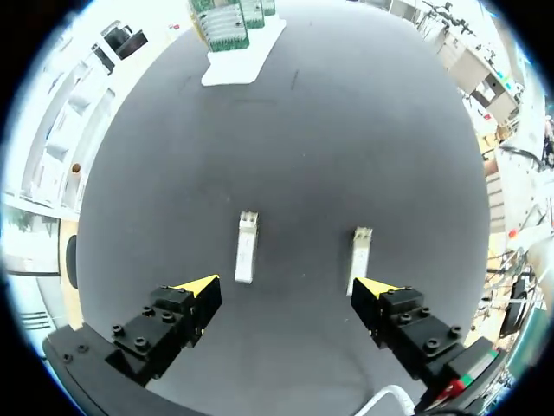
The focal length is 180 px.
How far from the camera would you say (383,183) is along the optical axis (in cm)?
15.8

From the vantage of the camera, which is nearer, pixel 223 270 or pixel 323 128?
pixel 223 270

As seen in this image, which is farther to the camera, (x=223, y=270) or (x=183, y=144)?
(x=183, y=144)

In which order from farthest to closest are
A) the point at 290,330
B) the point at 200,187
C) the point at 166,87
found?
the point at 166,87 > the point at 200,187 > the point at 290,330

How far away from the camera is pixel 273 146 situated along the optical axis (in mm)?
168

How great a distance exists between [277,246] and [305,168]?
7.4 centimetres

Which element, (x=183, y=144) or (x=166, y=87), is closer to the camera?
(x=183, y=144)

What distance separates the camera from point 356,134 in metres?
0.168

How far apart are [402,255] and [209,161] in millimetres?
211

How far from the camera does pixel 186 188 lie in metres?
0.164

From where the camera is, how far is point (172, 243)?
0.508 ft

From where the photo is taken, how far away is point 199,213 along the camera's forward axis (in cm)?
15.9

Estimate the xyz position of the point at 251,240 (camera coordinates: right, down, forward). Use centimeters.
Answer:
(-2.8, 2.3, 14.6)

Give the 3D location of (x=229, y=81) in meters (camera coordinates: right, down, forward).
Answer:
(-0.073, -0.172, 0.186)

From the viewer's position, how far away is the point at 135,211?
0.163 meters

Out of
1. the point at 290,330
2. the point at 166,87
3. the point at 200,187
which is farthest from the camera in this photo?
the point at 166,87

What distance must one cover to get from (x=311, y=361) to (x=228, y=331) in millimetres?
85

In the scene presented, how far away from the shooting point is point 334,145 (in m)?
0.166

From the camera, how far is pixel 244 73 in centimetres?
18.6

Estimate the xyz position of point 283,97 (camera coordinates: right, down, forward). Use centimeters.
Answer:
(-0.2, -13.1, 17.9)

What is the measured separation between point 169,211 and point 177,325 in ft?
0.465

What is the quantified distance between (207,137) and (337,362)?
270mm

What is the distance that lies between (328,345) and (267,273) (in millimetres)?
92
